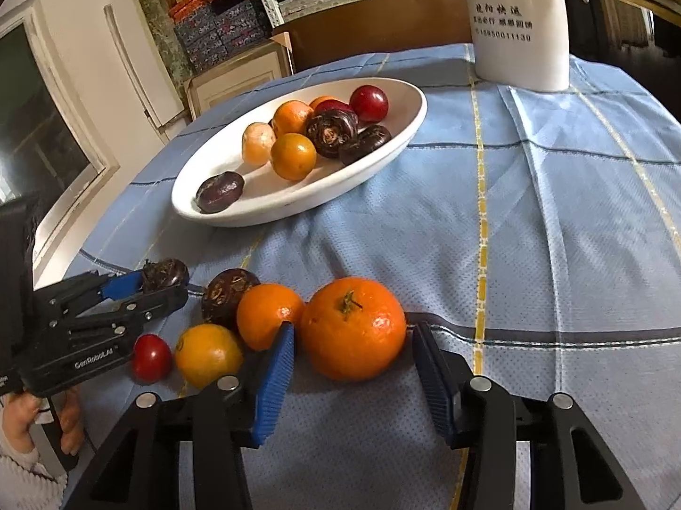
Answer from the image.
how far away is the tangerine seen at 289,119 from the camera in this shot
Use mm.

244

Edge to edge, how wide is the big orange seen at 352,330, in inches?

1.7

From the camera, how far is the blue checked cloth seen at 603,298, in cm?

10.8

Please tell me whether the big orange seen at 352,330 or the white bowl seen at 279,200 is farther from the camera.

white bowl

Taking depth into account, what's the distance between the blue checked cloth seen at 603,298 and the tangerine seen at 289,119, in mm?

277

